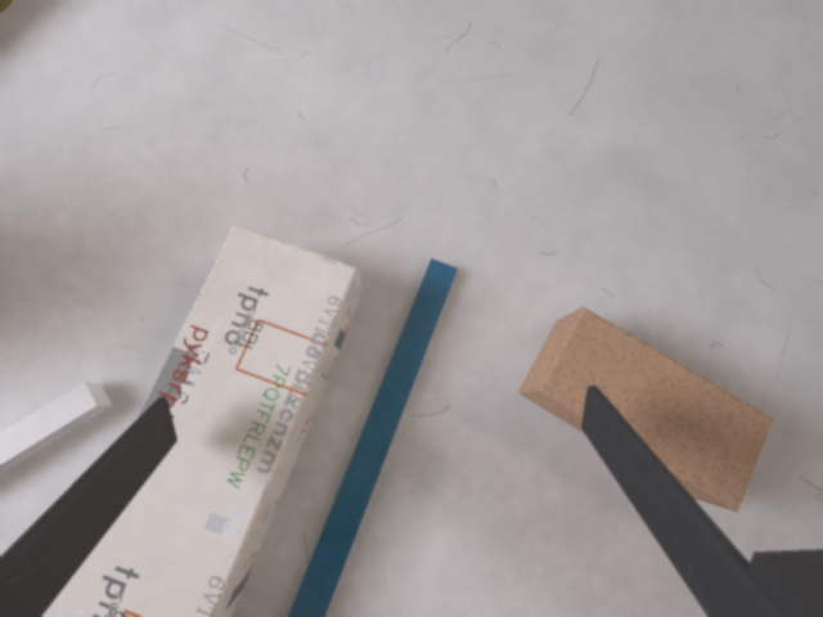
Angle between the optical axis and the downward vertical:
13 deg
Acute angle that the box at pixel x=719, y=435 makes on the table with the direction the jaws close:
33 deg
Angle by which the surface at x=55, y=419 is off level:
1 deg
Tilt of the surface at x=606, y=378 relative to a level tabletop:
0 deg
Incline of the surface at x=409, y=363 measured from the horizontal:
0 deg
